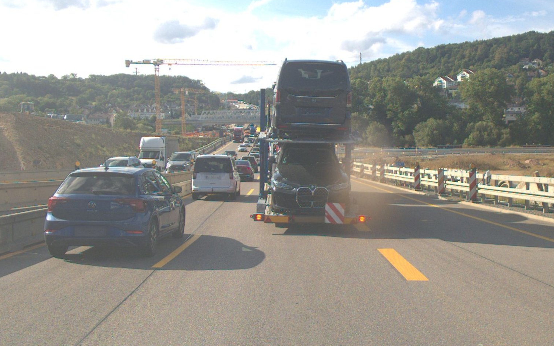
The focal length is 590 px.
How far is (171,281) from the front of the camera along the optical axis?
7.89 meters

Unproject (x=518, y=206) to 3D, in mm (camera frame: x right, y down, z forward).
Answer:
(8625, 1129, 20950)

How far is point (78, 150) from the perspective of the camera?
5893cm

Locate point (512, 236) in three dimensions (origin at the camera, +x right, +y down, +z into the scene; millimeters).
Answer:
(5199, 1327, 12923)

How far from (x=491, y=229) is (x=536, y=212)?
5.20 m

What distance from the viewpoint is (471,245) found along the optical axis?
1128 cm

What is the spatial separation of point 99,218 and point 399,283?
4561mm

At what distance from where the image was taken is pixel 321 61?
1342 centimetres

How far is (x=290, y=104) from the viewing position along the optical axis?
1344 centimetres

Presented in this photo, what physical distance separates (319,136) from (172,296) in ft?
26.8

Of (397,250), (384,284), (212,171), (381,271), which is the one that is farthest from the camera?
(212,171)

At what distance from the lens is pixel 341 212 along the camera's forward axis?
12.9 m

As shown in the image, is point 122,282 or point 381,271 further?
point 381,271

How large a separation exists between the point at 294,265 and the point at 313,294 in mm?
2021

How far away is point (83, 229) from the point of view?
29.9 ft

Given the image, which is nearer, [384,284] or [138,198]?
[384,284]

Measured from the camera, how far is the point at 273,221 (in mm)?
13083

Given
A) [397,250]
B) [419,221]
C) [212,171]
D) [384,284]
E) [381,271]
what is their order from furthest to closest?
[212,171] > [419,221] > [397,250] > [381,271] > [384,284]

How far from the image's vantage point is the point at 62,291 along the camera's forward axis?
284 inches

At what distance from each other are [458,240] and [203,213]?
8.72 metres

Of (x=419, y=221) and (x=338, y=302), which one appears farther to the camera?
(x=419, y=221)

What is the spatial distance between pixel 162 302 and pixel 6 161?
135 ft

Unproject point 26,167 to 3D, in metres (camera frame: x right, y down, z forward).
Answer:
(-15.75, -0.35, 38.04)
